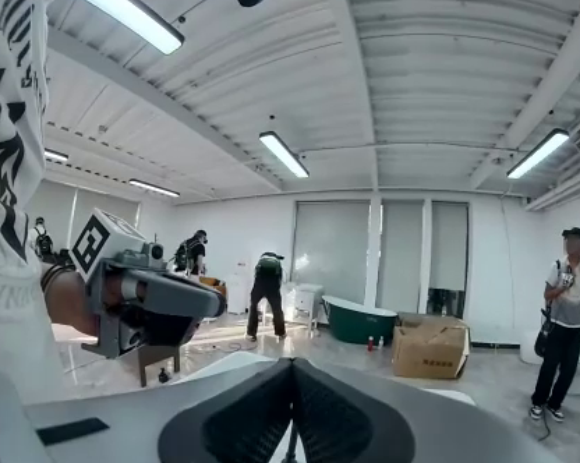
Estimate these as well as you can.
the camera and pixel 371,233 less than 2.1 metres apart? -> nope
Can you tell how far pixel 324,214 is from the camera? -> 4.43 metres
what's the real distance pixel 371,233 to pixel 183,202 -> 5.17 metres
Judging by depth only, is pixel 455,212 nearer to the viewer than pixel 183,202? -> yep
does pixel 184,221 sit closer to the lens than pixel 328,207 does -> nope
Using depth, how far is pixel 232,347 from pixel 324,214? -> 3.10 metres
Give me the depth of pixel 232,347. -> 2.68 metres
